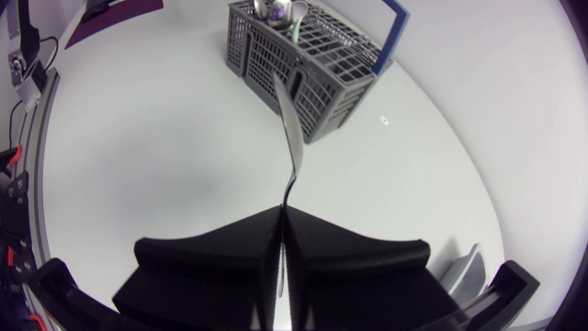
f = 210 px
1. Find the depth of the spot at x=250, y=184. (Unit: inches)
9.8 in.
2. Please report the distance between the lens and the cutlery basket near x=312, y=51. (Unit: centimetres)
21.7 cm.
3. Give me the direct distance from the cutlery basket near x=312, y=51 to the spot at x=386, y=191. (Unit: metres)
0.225 m.
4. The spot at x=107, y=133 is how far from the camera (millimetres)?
225 mm.
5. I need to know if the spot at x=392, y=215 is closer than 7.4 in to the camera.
Nope.
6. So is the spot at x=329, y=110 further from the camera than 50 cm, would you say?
Nope.
